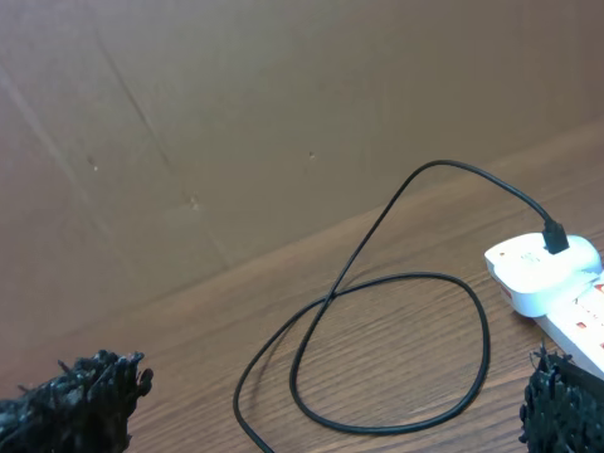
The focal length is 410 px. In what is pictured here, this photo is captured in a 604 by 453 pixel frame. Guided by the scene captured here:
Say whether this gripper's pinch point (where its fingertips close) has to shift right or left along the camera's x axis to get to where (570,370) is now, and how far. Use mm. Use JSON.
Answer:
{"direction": "right", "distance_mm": 46}

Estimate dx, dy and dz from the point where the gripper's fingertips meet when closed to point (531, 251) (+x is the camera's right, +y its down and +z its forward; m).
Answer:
(0.168, -0.016, 0.203)

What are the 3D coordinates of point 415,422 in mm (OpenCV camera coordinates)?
(82, 140, 286)

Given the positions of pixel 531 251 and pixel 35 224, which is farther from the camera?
pixel 35 224

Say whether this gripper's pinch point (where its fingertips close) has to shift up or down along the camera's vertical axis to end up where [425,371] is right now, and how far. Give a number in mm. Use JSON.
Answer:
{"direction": "down", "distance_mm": 82}

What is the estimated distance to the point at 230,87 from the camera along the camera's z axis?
56.8cm

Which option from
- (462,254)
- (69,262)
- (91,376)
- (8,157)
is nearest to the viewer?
(91,376)

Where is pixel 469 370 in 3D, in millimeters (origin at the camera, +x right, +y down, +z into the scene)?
(128, 110, 301)

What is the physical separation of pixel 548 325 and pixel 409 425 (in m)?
0.126

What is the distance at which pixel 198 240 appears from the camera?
65.6 cm

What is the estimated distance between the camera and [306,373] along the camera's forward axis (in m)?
0.380

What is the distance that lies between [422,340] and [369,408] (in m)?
0.077

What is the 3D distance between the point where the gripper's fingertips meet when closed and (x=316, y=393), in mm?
280

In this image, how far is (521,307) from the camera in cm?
28.6

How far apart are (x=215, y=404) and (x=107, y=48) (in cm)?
46.4

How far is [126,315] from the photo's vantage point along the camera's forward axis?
2.234ft

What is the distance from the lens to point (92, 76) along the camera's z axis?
565 millimetres

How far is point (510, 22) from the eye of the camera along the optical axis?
531 mm

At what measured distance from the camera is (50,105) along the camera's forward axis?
1.901 feet

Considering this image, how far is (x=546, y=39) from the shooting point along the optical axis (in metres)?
0.539

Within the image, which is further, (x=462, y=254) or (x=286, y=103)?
(x=286, y=103)

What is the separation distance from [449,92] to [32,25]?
0.557 metres

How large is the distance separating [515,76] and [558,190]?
201 millimetres

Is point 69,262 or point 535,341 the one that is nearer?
point 535,341

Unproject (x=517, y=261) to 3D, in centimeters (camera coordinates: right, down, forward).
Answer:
(16.5, 2.7, 29.9)

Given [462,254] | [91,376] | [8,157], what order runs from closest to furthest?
[91,376]
[462,254]
[8,157]

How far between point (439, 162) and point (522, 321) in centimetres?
29.4
